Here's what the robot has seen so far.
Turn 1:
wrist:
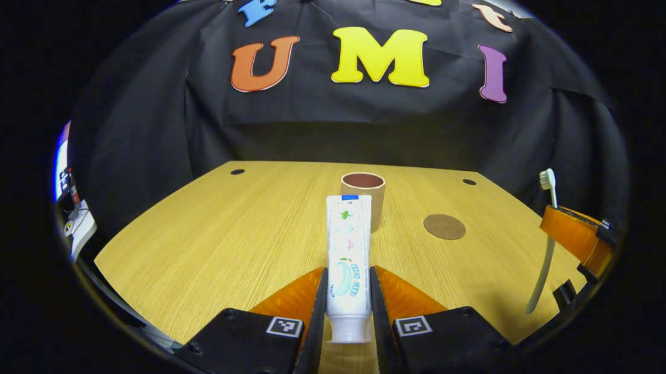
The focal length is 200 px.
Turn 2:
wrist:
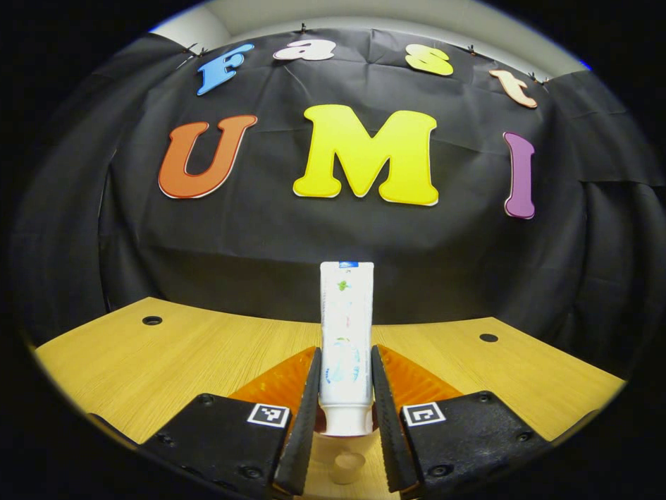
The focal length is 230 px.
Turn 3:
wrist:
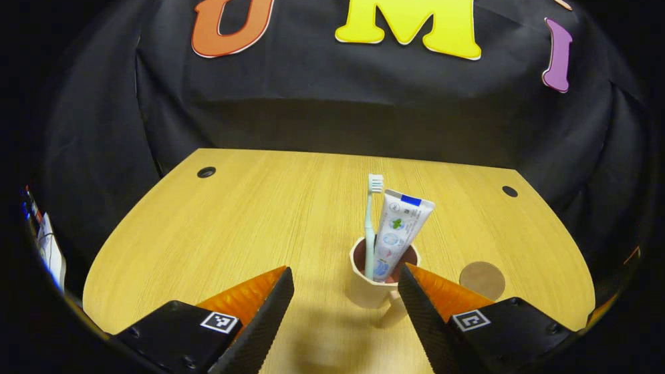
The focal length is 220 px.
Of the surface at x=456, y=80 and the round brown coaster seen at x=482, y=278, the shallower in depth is the round brown coaster seen at x=482, y=278.
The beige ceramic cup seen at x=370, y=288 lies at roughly 18.1 cm from the camera.
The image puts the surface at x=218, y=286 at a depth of 23.6 cm.
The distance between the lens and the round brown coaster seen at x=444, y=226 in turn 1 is 33.1 cm.
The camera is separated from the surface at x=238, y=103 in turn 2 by 49.3 cm.
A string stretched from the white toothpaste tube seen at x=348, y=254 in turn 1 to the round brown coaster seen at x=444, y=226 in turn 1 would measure 29.0 cm.
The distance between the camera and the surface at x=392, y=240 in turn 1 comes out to 30.2 cm.
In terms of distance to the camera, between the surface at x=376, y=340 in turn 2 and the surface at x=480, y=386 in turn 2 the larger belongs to the surface at x=376, y=340 in turn 2.
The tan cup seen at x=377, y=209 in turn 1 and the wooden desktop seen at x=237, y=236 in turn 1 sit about 25.1 cm from each other.
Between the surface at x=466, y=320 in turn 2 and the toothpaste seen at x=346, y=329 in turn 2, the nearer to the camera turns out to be the toothpaste seen at x=346, y=329 in turn 2.
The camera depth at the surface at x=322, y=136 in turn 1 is 67.5 cm.
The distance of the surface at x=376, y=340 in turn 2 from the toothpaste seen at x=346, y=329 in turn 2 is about 34.9 cm.
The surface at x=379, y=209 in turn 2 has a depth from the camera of 50.4 cm.
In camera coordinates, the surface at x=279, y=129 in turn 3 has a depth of 53.3 cm.
